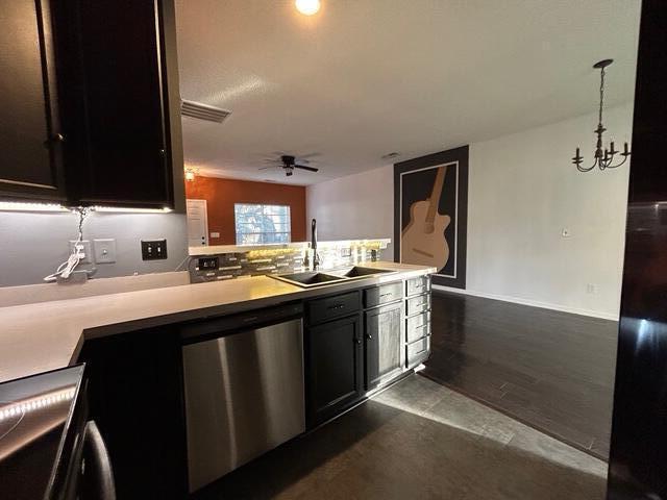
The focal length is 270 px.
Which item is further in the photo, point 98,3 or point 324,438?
point 324,438

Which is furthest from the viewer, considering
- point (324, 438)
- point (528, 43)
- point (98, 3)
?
point (528, 43)

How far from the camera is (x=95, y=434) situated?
2.19 ft

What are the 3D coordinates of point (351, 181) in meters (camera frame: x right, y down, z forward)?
(0.50, -1.86, 7.38)

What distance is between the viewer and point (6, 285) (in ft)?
4.21

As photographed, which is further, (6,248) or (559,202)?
(559,202)

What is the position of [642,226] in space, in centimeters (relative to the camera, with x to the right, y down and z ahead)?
(105, -8, 92)

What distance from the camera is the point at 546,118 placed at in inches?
143

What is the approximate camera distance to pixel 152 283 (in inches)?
63.6

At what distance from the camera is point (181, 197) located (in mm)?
1476

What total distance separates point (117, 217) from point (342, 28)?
6.52 ft

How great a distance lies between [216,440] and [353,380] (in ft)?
2.85

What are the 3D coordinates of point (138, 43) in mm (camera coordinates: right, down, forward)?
(-900, -953, 1248)

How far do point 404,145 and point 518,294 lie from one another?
10.2 feet

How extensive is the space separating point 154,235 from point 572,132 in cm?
499

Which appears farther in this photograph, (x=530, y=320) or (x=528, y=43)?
(x=530, y=320)

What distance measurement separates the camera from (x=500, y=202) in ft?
14.5

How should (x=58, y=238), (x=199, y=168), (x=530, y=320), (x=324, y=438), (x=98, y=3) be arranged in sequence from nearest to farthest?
(x=98, y=3) → (x=58, y=238) → (x=324, y=438) → (x=530, y=320) → (x=199, y=168)

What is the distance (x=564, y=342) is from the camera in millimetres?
2914

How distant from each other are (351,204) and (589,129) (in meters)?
4.84

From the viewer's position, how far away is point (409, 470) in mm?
1439

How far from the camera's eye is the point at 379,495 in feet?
4.30

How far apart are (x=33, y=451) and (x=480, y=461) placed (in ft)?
6.07
